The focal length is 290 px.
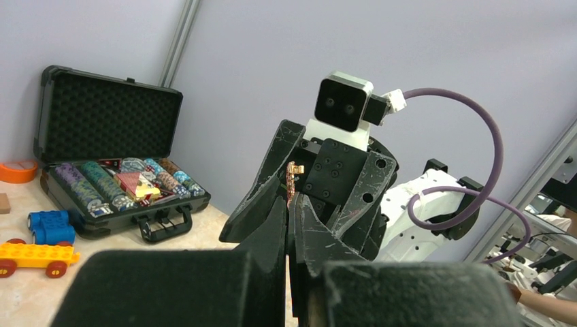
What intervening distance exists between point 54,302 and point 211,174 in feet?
1.790

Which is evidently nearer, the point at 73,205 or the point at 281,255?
the point at 281,255

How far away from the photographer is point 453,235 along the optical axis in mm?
485

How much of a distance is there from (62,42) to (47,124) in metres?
0.174

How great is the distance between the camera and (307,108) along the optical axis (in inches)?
32.70

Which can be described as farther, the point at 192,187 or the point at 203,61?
the point at 203,61

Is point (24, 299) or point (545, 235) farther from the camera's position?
point (545, 235)

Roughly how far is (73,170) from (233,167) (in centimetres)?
41.3

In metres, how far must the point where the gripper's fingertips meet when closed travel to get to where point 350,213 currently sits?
0.063

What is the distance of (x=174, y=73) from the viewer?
914 millimetres

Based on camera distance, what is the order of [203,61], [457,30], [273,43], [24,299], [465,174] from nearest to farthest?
[24,299] → [457,30] → [465,174] → [273,43] → [203,61]

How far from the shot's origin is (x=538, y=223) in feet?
2.681

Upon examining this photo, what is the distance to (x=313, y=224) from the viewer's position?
10.2cm

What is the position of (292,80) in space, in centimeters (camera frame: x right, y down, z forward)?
(-0.1, -23.2, 82.6)

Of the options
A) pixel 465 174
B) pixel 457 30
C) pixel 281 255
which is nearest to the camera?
pixel 281 255

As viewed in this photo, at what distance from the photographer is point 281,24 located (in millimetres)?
803

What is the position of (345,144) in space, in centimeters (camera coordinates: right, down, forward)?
(4.3, -1.6, 24.3)

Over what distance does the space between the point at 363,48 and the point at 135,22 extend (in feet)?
1.913

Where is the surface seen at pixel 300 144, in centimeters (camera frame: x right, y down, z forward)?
(0.6, -1.6, 24.4)

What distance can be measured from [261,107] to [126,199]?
0.430 m

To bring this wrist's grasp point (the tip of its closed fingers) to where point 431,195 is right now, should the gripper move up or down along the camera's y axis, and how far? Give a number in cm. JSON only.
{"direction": "down", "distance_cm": 2.7}

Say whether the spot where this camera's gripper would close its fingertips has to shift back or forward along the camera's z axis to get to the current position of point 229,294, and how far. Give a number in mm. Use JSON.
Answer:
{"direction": "back", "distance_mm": 118}

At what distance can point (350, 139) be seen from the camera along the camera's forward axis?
0.255 meters

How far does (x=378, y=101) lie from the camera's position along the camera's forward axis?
0.242 m

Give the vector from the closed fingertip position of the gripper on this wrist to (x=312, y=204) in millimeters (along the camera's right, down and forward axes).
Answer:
(16, 13, 87)

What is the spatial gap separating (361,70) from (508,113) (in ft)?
1.214

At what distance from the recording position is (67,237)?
0.530 m
